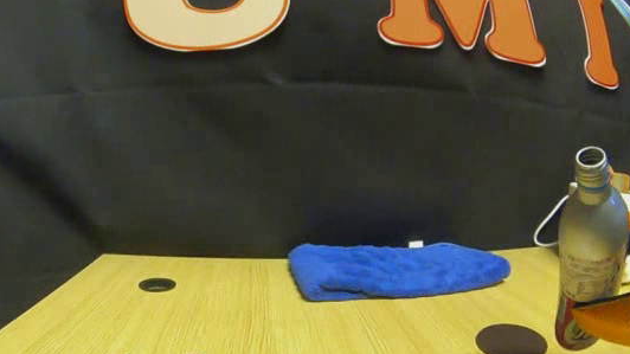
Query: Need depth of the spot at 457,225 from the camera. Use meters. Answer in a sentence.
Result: The z-distance from the camera to the spot at 457,225 is 0.687 m.
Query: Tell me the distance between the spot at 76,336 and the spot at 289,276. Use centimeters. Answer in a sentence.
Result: The 3D distance between the spot at 76,336 and the spot at 289,276 comes to 34.2 cm.
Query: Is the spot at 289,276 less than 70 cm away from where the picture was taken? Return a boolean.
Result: true
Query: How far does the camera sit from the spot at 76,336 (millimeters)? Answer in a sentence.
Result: In this image, the depth of the spot at 76,336 is roughly 309 mm.
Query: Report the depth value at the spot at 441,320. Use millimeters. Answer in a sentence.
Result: From where the picture was taken, the spot at 441,320 is about 430 mm away.
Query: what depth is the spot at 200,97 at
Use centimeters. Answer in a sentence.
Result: From the lens, the spot at 200,97 is about 59.1 cm away.
